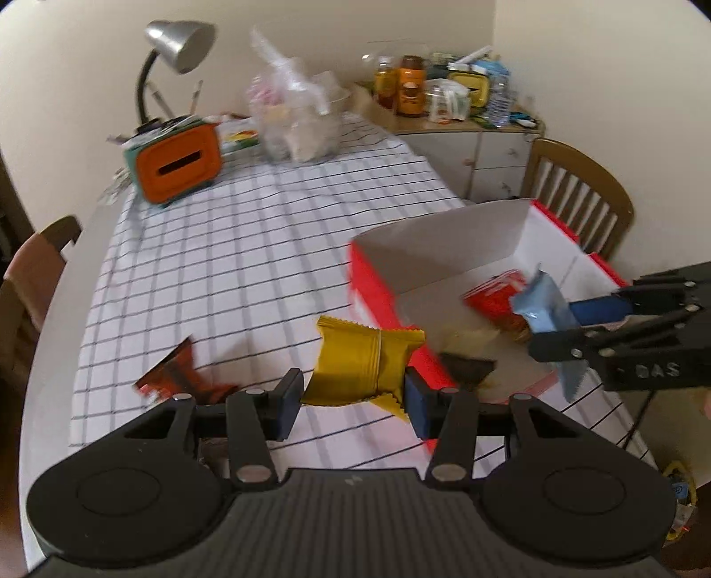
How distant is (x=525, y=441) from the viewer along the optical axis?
66mm

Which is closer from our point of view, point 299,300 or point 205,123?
point 299,300

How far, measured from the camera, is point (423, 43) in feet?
2.955

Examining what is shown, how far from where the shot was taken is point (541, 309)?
168 millimetres

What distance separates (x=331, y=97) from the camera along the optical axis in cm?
65.6

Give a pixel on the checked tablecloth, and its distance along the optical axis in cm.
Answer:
(249,249), 49.8 cm

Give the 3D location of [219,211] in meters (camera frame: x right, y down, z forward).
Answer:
(-0.248, -0.157, 0.574)

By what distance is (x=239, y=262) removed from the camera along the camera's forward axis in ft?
1.562

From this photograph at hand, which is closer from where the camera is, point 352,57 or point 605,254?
point 605,254

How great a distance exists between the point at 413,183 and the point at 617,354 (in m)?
0.582

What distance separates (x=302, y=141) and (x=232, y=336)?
1.518 ft

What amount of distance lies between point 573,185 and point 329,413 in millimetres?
1042

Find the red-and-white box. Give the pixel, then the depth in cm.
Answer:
(382, 298), 29.6 cm

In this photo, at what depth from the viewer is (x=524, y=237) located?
1.463ft

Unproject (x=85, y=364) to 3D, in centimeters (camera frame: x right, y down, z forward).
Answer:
(-36.7, 9.4, 34.2)

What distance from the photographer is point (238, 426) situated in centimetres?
7.7

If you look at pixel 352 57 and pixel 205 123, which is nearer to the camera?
pixel 205 123

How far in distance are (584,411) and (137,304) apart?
614 millimetres

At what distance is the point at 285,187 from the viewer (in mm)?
624
